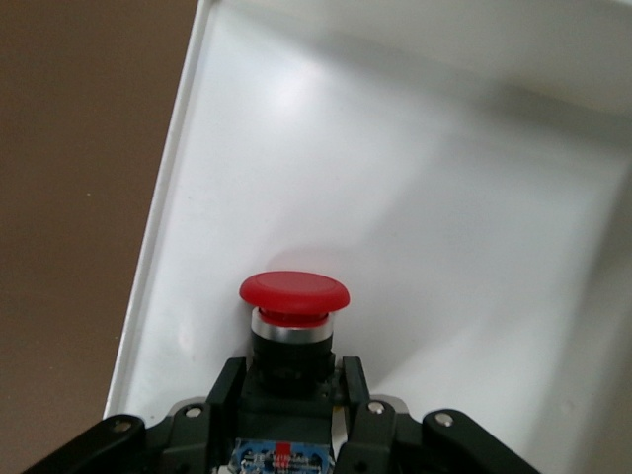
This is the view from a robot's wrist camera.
Between the spot at [425, 109] and the spot at [372, 432], the more distant from the lens is the spot at [425, 109].
The distance between the lens and the spot at [266, 335] is 4.9 inches.
The straight-line distance between the spot at [425, 109] and the spot at [256, 75] is 2.7 inches.
The picture puts the spot at [509, 124] at a depth of 6.1 inches.
The distance from the spot at [509, 124] to the spot at [372, 432] is 5.0 inches.
In this image, the depth of the spot at [583, 421] is roughly 6.7 inches.
The vector from the spot at [175, 349] to the spot at [266, 335] has a length of 2.1 inches.
The spot at [175, 349] appears at a camera distance of 6.1 inches.
